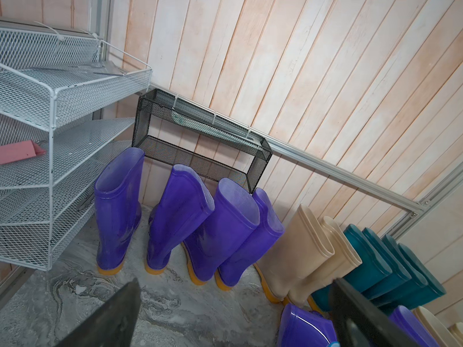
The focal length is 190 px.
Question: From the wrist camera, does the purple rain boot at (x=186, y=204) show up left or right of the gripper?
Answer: Left.

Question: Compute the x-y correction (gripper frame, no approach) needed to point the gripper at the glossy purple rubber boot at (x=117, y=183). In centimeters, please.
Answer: 21.0 centimeters to the left / 7.8 centimeters down.

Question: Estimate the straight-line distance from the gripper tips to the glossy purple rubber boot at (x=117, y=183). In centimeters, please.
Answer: ~33.0 centimeters.

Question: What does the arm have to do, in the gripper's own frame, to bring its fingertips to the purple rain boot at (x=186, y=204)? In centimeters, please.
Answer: 11.4 centimeters to the left / 17.3 centimeters down / 32.1 centimeters forward.

